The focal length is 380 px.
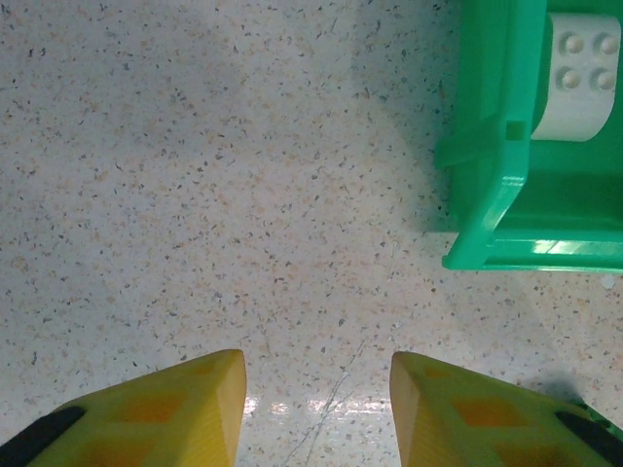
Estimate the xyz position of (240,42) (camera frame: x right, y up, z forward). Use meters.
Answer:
(-0.038, 0.102, 0.202)

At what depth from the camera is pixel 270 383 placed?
0.706 ft

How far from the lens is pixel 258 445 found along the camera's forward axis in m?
0.218

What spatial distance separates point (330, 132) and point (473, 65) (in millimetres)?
76

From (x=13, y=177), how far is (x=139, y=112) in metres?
0.080

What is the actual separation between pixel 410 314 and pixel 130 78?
7.90 inches

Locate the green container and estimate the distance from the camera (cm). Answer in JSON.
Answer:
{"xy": [487, 195], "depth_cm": 13.8}

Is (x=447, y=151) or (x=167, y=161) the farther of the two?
(x=167, y=161)

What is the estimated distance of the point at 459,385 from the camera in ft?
0.231

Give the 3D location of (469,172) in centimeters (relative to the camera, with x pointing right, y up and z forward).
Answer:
(7.0, 2.7, 16.6)

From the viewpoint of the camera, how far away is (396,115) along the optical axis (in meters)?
0.204

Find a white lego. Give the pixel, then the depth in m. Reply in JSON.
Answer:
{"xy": [579, 73], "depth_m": 0.179}

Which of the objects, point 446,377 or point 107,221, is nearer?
point 446,377

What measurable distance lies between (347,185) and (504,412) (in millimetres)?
153

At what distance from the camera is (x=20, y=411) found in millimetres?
218

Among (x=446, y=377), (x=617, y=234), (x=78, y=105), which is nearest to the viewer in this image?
(x=446, y=377)

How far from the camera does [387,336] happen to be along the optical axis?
8.37 inches

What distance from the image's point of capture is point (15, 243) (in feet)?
0.692

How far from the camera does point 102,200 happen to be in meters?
0.209
